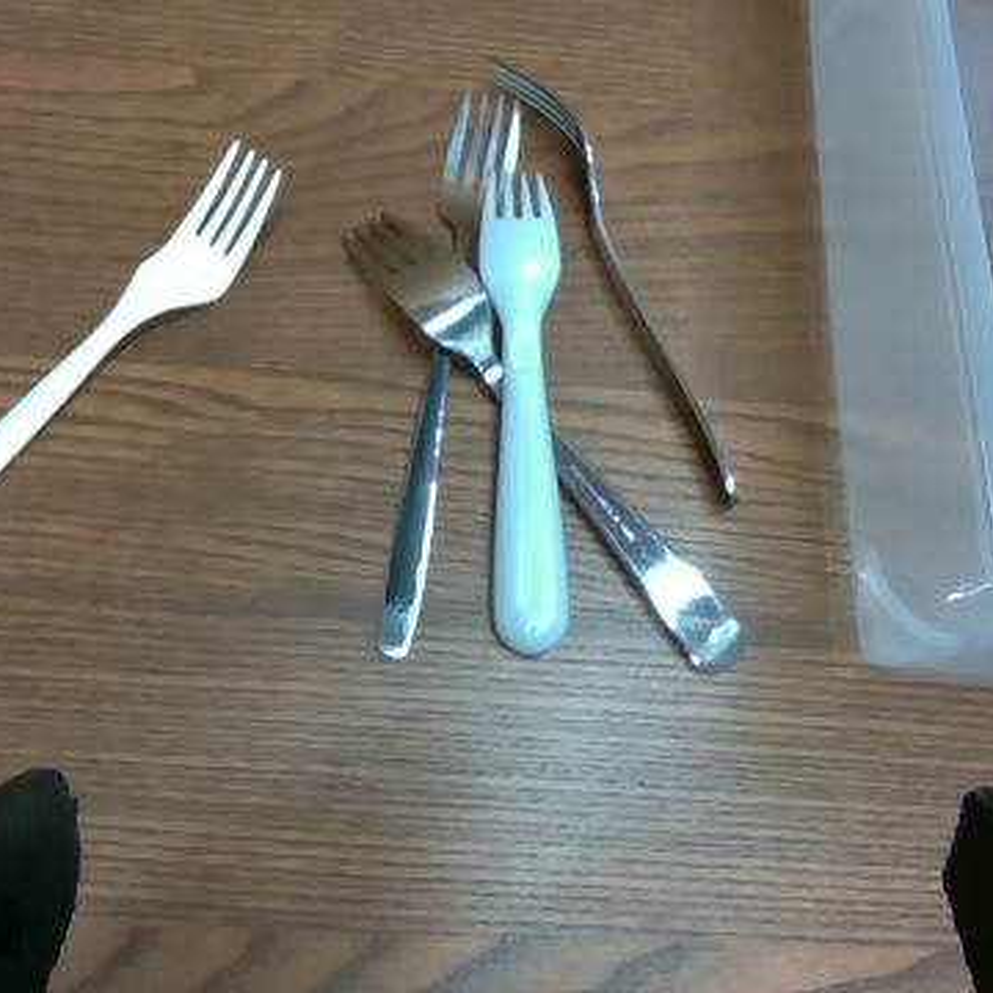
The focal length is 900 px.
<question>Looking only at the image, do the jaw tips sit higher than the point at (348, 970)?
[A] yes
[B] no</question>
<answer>A</answer>
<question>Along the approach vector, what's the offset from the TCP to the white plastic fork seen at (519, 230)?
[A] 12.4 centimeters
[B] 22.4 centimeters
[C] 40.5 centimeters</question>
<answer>B</answer>
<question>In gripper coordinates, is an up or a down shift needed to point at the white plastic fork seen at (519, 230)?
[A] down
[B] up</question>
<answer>B</answer>
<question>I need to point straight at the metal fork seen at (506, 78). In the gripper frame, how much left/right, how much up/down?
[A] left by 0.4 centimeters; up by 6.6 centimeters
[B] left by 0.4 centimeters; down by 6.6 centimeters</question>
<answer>A</answer>
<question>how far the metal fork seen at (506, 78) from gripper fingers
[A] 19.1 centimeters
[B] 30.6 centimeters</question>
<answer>B</answer>
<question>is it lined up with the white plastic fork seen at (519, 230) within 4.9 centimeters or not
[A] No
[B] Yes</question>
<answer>B</answer>
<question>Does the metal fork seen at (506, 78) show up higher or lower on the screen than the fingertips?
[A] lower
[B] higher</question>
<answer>B</answer>
